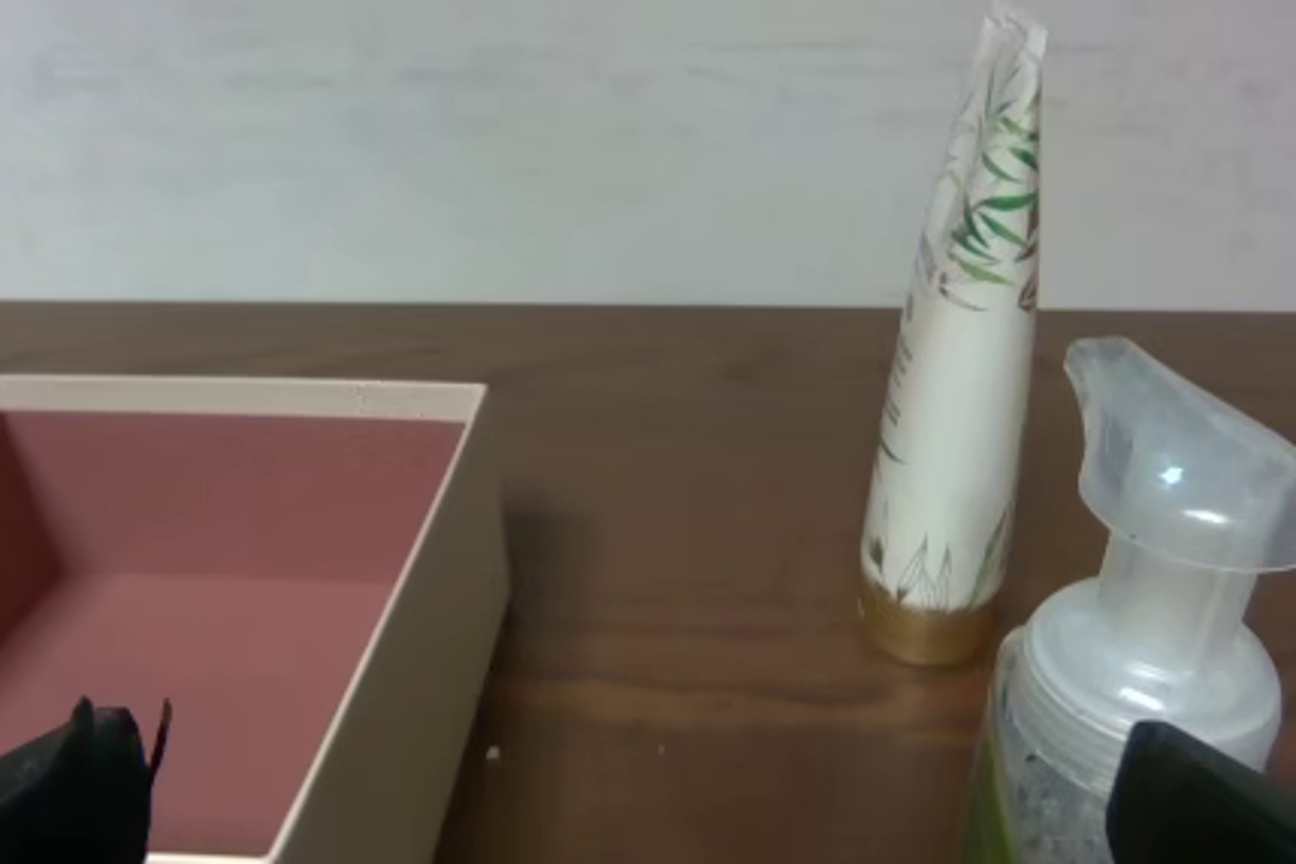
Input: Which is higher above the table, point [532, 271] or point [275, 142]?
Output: point [275, 142]
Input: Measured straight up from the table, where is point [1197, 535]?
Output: roughly 0.159 m
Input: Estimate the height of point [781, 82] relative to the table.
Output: roughly 0.135 m
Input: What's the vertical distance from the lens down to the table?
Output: roughly 0.247 m
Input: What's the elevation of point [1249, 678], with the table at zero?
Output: roughly 0.131 m
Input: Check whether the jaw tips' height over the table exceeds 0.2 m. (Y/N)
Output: N
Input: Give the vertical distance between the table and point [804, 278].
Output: roughly 0.020 m
